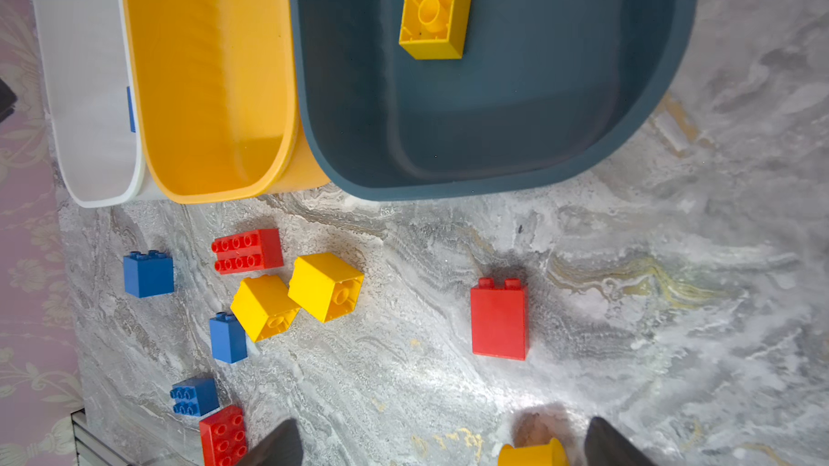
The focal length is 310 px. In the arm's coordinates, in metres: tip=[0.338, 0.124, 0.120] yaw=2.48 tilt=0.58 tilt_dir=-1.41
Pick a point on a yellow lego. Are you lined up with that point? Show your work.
Yellow lego: pixel (326, 282)
Spot straight below the gripper: (506, 341)
Offset right in the picture ≈ -0.121 m
Offset up in the picture ≈ 0.026 m
Picture right, in the arm's axes = (cos(yaw), sin(yaw)) = (cos(2.48), sin(2.48)) = (-0.789, 0.614)
Picture up, in the arm's axes = (-sin(yaw), cos(yaw)) = (-0.614, -0.789)
Move = offset right × picture right + offset up × picture up = -0.121 × (-0.789, 0.614) + 0.026 × (-0.614, -0.789) = (0.080, -0.095) m
New position = tip + move = (0.338, 0.124) + (0.080, -0.095) = (0.418, 0.029) m
Length of the move = √(0.080² + (-0.095)²) = 0.124 m
Lined up (within 0.02 m)? 0.124 ≥ 0.02, so no
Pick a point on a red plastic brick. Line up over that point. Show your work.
Red plastic brick: pixel (500, 331)
Spot straight below the gripper: (506, 341)
Offset right in the picture ≈ -0.004 m
Offset up in the picture ≈ 0.005 m
Picture right, in the arm's axes = (cos(yaw), sin(yaw)) = (cos(2.48), sin(2.48)) = (-0.789, 0.614)
Picture up, in the arm's axes = (-sin(yaw), cos(yaw)) = (-0.614, -0.789)
Move = offset right × picture right + offset up × picture up = -0.004 × (-0.789, 0.614) + 0.005 × (-0.614, -0.789) = (0.000, -0.006) m
New position = tip + move = (0.338, 0.124) + (0.000, -0.006) = (0.338, 0.118) m
Length of the move = √(0.000² + (-0.006)²) = 0.006 m
Lined up to begin with (within 0.02 m)? 0.006 < 0.02, so yes
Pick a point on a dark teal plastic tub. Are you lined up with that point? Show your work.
Dark teal plastic tub: pixel (509, 118)
Spot straight below the gripper: (506, 341)
Offset right in the picture ≈ -0.002 m
Offset up in the picture ≈ 0.119 m
Picture right, in the arm's axes = (cos(yaw), sin(yaw)) = (cos(2.48), sin(2.48)) = (-0.789, 0.614)
Picture up, in the arm's axes = (-sin(yaw), cos(yaw)) = (-0.614, -0.789)
Move = offset right × picture right + offset up × picture up = -0.002 × (-0.789, 0.614) + 0.119 × (-0.614, -0.789) = (-0.071, -0.095) m
New position = tip + move = (0.338, 0.124) + (-0.071, -0.095) = (0.267, 0.029) m
Length of the move = √((-0.071)² + (-0.095)²) = 0.119 m
Lined up (within 0.02 m)? 0.119 ≥ 0.02, so no
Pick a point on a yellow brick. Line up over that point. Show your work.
Yellow brick: pixel (263, 308)
Spot straight below the gripper: (506, 341)
Offset right in the picture ≈ -0.191 m
Offset up in the picture ≈ 0.002 m
Picture right, in the arm's axes = (cos(yaw), sin(yaw)) = (cos(2.48), sin(2.48)) = (-0.789, 0.614)
Picture up, in the arm's axes = (-sin(yaw), cos(yaw)) = (-0.614, -0.789)
Move = offset right × picture right + offset up × picture up = -0.191 × (-0.789, 0.614) + 0.002 × (-0.614, -0.789) = (0.149, -0.119) m
New position = tip + move = (0.338, 0.124) + (0.149, -0.119) = (0.487, 0.005) m
Length of the move = √(0.149² + (-0.119)²) = 0.191 m
Lined up to begin with (within 0.02 m)? 0.191 ≥ 0.02, so no
